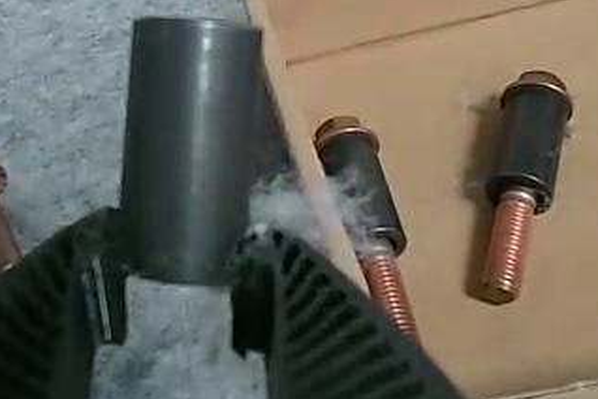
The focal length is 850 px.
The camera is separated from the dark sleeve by 0.126 meters.
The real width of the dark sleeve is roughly 0.020 meters.
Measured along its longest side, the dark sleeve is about 0.039 meters.
